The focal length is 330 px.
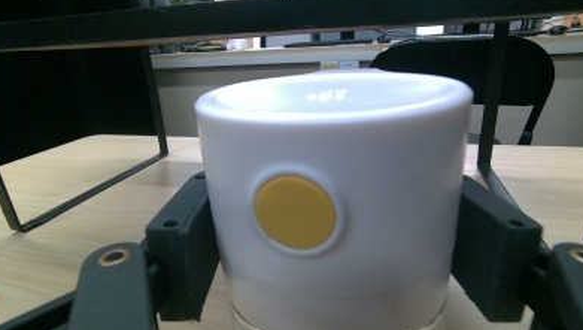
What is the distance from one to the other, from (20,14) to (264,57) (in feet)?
3.053

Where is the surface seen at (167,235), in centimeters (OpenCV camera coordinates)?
(-2.7, 1.5, 7.1)

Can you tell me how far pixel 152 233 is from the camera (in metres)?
0.071

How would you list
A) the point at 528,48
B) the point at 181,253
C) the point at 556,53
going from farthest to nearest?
the point at 556,53 > the point at 528,48 > the point at 181,253

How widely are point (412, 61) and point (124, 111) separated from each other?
104.8 cm

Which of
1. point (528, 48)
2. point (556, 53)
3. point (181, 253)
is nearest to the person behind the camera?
point (181, 253)

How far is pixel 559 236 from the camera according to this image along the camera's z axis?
23.6 centimetres

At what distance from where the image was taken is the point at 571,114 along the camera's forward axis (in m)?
1.133

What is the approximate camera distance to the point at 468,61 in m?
0.679

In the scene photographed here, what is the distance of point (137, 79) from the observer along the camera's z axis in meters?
1.220

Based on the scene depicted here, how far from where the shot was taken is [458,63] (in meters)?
0.685

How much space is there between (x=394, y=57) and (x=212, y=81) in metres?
1.057

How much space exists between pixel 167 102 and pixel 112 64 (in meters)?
0.487

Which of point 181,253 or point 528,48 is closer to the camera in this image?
point 181,253

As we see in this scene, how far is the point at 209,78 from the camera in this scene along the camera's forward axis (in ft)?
5.123

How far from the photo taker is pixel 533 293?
66mm

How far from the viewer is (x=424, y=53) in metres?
0.694

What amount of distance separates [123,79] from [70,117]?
0.331 meters

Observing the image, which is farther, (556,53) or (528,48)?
(556,53)

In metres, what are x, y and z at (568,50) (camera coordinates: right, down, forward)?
(0.944, -0.391, 1.083)

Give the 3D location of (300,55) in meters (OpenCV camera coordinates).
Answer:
(0.040, -0.473, 1.415)
